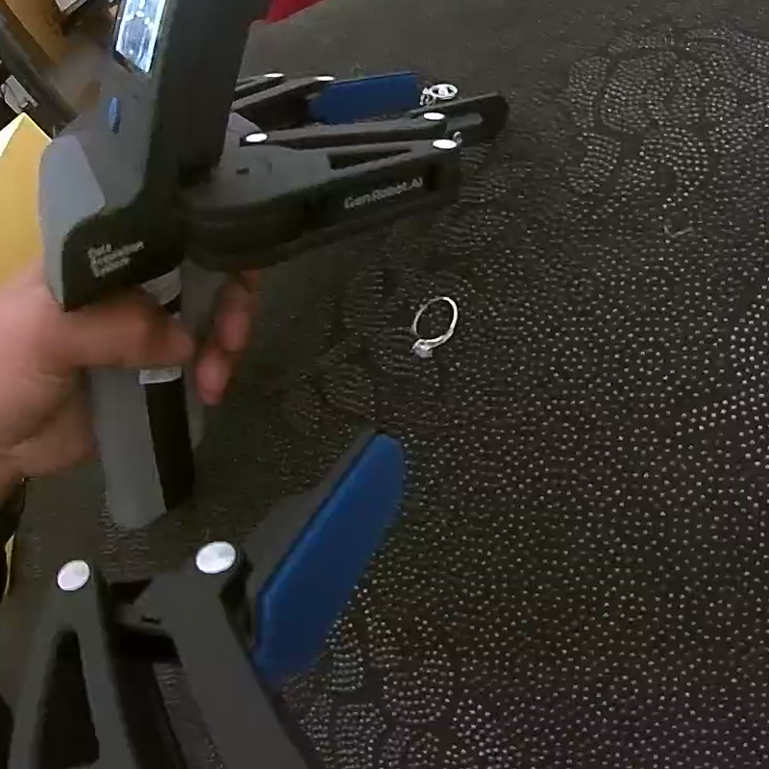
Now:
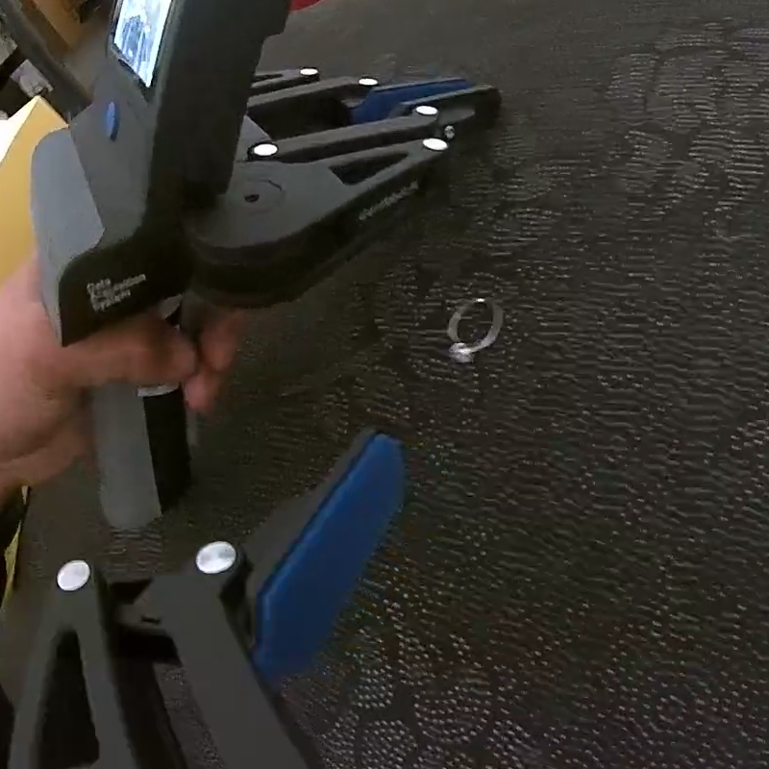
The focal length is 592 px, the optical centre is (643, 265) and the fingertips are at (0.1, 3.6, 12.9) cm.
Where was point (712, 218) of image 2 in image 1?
[659, 214]
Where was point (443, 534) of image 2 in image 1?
[407, 522]
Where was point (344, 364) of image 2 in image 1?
[316, 362]
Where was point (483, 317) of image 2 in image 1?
[443, 314]
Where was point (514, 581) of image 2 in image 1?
[472, 564]
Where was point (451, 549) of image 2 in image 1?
[414, 535]
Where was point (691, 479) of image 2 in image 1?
[638, 464]
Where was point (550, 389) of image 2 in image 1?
[503, 381]
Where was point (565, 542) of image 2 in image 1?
[519, 527]
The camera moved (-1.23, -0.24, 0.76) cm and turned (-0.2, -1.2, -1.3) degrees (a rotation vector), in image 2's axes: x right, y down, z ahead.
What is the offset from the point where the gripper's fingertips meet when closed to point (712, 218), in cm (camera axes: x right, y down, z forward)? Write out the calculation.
Same point in image 1: (659, 214)
Lens distortion: small
Without the rotation = (659, 214) rotated by (0.2, 1.2, 1.3) degrees = (673, 212)
Parallax in x = 673 - 712 = -39 px
Pixels from centre = 673 - 643 = 30 px
Depth = (focal length · move right - pixels from centre · move ahead) / parallax = (592 · (-1.23) - 30 · 0.76) / (-39) = (-728.16 - 22.8) / (-39) = -750.96 / (-39) = 19.3 cm
Right of the camera = (x - centre x) · depth / focal length = (712 - 643) · 19.3 / 592 = 2.2 cm
Down from the camera = (y - centre y) · depth / focal length = (218 - 265) · 19.3 / 592 = -1.5 cm
Offset = (right, down, depth) - fingertips = (2.2, -1.5, 19.3) - (0.1, 3.6, 12.9) = (2.1, -5.1, 6.4) cm
If I closed now, would that point be between the fingertips? no
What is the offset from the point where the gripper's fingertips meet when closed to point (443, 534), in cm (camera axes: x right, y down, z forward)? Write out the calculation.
Same point in image 1: (407, 522)
Lens distortion: too large to triangulate
Estimated depth ≈ 15.4 cm
Right of the camera ≈ -5.9 cm
Down from the camera ≈ 7.9 cm
Offset = (right, down, depth) - fingertips = (-5.9, 7.9, 15.4) - (0.1, 3.6, 12.9) = (-6.0, 4.3, 2.5) cm
If I closed now, would that point be between the fingertips? no
